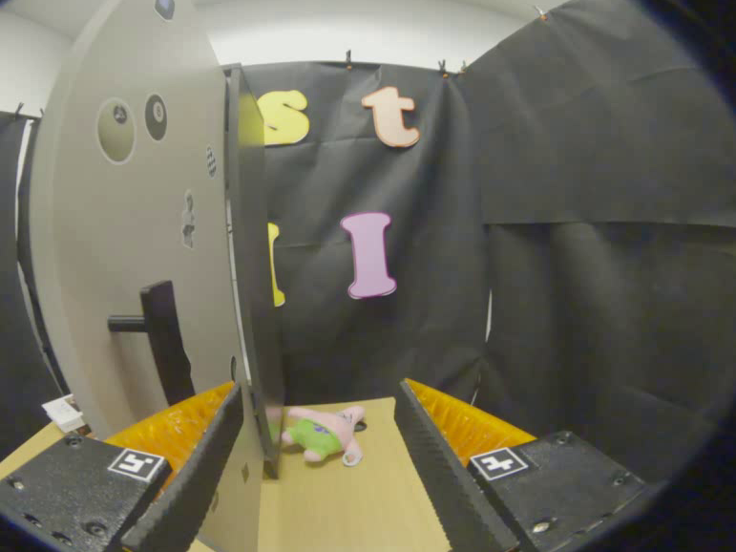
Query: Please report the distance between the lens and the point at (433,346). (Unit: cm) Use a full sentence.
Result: From where the picture was taken, the point at (433,346) is about 115.1 cm away.
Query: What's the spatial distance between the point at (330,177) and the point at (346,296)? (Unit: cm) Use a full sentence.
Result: From the point at (330,177) to the point at (346,296) it is 46.2 cm.
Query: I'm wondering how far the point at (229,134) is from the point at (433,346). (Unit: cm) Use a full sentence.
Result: The Euclidean distance from the point at (433,346) to the point at (229,134) measures 104.0 cm.
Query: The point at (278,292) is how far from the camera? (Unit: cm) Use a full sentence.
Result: The distance from the camera to the point at (278,292) is 99.7 cm.
